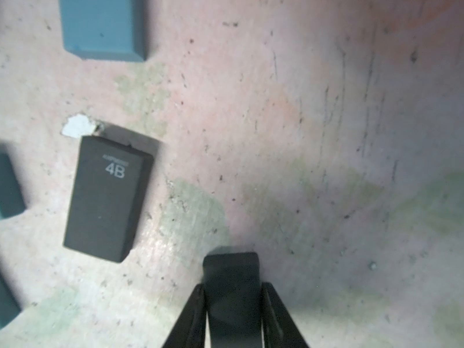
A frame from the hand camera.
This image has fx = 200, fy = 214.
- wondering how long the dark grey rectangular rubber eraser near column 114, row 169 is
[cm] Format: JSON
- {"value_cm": 4.6}
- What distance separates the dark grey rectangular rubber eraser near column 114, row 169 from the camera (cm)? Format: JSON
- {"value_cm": 7.7}
